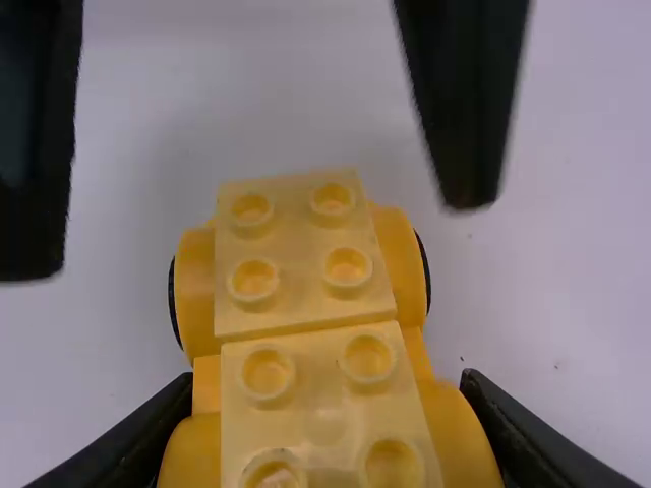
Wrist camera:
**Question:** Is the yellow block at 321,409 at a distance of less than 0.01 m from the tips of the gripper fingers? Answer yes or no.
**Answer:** No.

